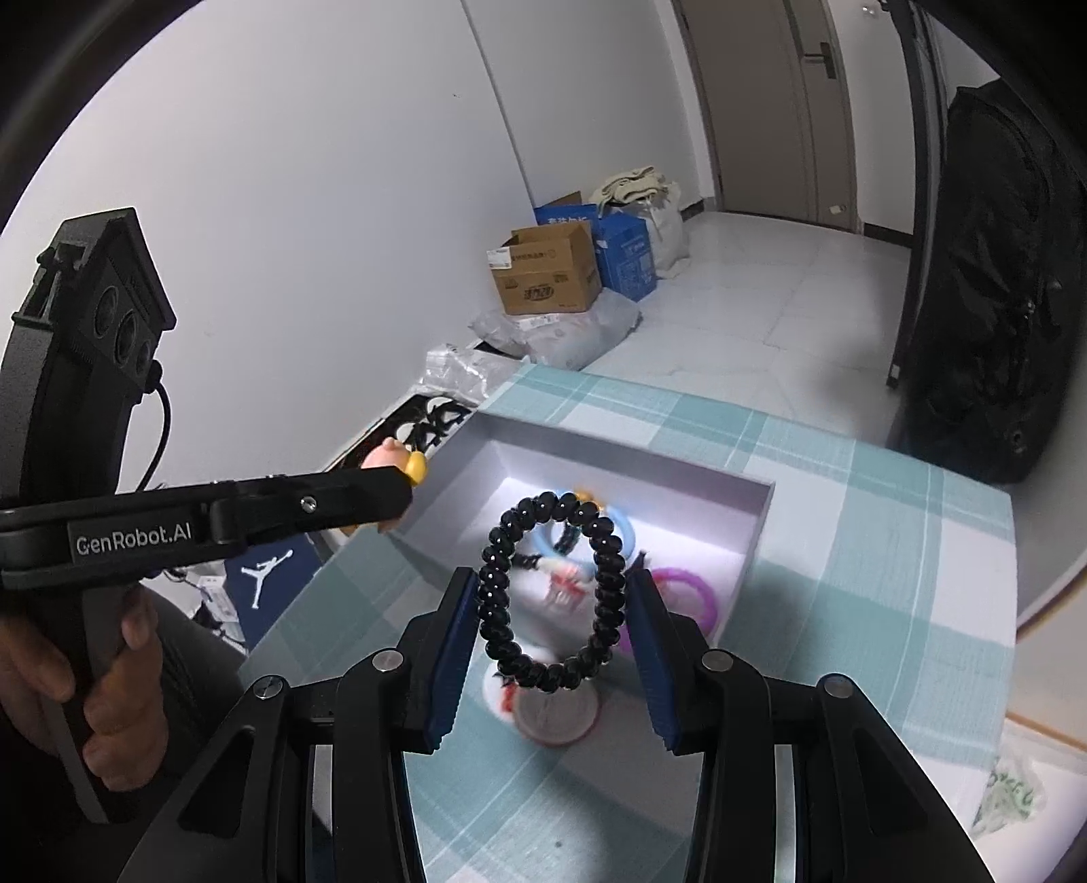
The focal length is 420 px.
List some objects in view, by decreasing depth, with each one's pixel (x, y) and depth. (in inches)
1. white plastic bag: [667, 233], 51.6 in
2. blue cardboard box: [621, 242], 45.2 in
3. white plastic bag: [469, 376], 41.8 in
4. white plastic bag: [567, 341], 41.3 in
5. brown cardboard box: [553, 267], 40.0 in
6. blue cardboard box: [262, 581], 28.1 in
7. white open box: [704, 521], 8.3 in

